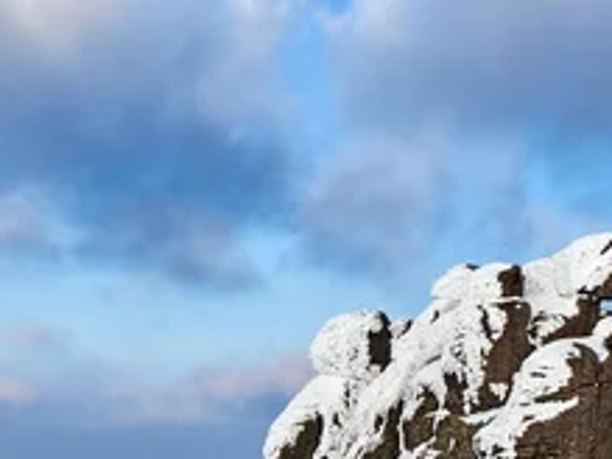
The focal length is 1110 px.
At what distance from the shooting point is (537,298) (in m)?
50.2

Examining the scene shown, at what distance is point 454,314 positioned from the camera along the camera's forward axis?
164 ft

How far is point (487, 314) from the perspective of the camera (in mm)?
48659

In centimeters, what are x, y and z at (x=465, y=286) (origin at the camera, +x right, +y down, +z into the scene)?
(723, 272, 5213)

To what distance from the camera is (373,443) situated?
159ft

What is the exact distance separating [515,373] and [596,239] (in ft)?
22.8

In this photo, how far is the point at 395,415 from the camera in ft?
160

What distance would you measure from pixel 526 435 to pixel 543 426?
713 mm

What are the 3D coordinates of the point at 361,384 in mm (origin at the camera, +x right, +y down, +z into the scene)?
(2660, 7461, 53208)

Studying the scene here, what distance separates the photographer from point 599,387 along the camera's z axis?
45171 mm

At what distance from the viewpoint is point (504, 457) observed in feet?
145

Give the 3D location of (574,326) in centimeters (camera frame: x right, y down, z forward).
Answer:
(1113, 414, 4795)

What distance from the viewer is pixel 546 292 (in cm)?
5028

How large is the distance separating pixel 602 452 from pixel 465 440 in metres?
5.40

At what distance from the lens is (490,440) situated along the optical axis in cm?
4487
